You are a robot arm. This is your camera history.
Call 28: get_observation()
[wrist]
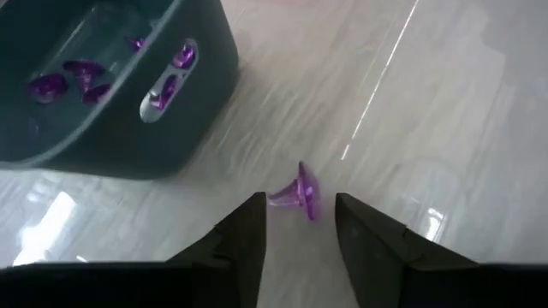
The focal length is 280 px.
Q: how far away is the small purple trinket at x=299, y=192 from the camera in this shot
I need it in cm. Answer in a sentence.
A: The camera is 11.6 cm from the small purple trinket at x=299, y=192.
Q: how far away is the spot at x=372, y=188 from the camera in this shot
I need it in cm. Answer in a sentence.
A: It's roughly 11.2 cm from the lens.
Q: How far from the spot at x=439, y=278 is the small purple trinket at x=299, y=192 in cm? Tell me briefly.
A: Estimated: 7.0 cm.
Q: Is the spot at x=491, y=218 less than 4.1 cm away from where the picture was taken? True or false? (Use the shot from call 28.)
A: False
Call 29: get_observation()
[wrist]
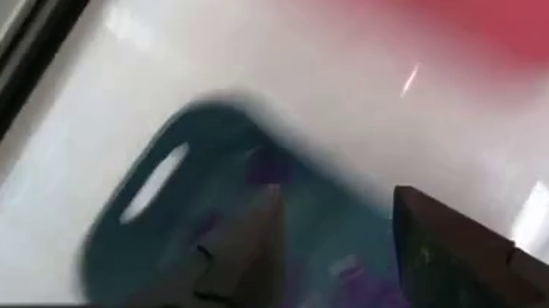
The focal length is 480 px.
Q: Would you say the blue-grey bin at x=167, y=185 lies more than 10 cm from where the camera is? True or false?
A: True
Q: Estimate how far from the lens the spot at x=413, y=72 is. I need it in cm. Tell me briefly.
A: About 22.7 cm from the camera.
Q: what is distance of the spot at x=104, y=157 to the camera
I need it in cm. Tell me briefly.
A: Around 26.0 cm.
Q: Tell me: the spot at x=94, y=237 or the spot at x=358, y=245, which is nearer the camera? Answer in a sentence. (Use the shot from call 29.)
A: The spot at x=94, y=237 is nearer the lens.
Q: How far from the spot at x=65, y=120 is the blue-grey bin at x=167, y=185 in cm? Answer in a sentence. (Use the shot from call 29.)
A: It's about 9.3 cm.
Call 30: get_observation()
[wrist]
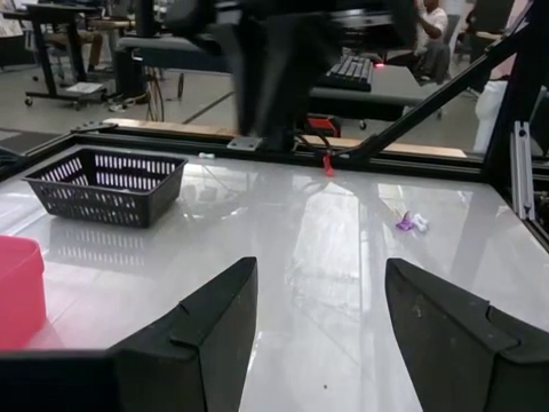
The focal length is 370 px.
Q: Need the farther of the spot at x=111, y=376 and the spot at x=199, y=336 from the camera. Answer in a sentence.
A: The spot at x=199, y=336, it's more distant.
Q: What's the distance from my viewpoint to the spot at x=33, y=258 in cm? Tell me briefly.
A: Somewhere near 27.8 cm.
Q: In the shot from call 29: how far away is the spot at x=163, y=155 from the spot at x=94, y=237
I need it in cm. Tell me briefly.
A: Estimated: 4.0 cm.
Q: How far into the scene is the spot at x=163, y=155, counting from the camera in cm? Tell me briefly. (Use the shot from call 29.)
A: Roughly 19.7 cm.
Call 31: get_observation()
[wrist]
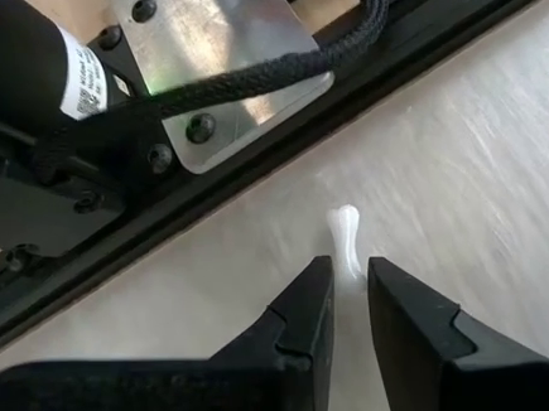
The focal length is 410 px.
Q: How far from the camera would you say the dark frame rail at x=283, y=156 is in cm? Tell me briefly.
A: About 13.2 cm.
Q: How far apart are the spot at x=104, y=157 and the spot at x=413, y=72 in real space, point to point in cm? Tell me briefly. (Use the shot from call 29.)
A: Estimated: 16.6 cm.
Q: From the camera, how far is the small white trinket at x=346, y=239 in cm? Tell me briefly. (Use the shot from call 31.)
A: Looks like 12.1 cm.
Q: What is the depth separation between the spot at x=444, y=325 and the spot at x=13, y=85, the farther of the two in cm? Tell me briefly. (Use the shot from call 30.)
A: Around 447.6 cm deeper.
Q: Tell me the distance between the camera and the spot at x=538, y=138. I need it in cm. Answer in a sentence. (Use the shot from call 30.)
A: That's 313.4 cm.
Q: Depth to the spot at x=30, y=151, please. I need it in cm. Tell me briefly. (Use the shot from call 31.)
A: Close to 9.7 cm.
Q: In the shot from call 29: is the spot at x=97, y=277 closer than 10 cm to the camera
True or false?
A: False
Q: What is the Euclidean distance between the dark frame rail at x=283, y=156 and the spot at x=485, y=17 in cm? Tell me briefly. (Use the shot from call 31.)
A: About 7.4 cm apart.
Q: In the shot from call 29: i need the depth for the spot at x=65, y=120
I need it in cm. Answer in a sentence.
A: I'd estimate 26.8 cm.
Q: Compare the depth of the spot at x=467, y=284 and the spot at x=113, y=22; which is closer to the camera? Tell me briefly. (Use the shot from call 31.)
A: the spot at x=467, y=284
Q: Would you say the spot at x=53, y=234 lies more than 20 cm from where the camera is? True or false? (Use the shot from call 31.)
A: False
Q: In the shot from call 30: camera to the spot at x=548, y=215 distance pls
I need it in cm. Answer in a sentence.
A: Its depth is about 58.2 cm.
